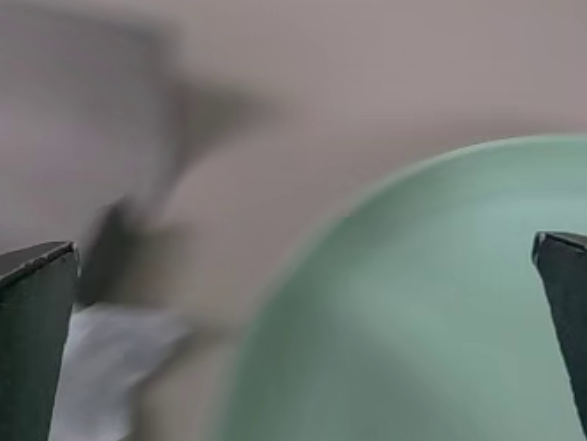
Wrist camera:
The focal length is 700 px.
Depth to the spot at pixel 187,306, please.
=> 171 mm or so.
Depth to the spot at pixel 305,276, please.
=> 176 mm or so.
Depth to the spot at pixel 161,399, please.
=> 158 mm or so.
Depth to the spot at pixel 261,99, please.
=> 210 mm or so.
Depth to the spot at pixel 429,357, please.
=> 172 mm or so.
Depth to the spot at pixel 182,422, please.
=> 156 mm or so.
